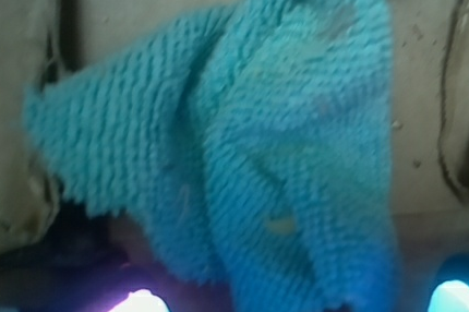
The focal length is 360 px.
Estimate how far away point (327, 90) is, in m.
0.070
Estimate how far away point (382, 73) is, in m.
0.068
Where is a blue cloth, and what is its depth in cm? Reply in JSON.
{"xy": [232, 130], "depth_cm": 8.2}
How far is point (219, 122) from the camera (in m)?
0.083
